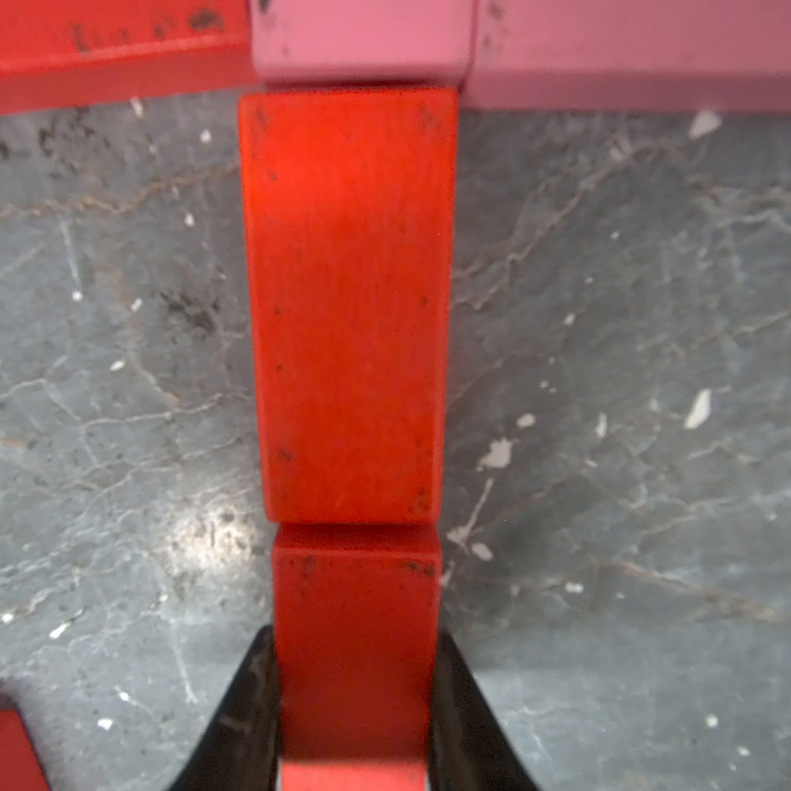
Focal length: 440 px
Do the fingers need to come up or go down in the wrist cam's view to aim at the red-and-pink crossbar?
Answer:
Shift up, then it points at the red-and-pink crossbar.
Up-down offset from the TCP line to the red block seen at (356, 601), per the wrist camera?
Answer:
Offset is 2.3 centimetres up.
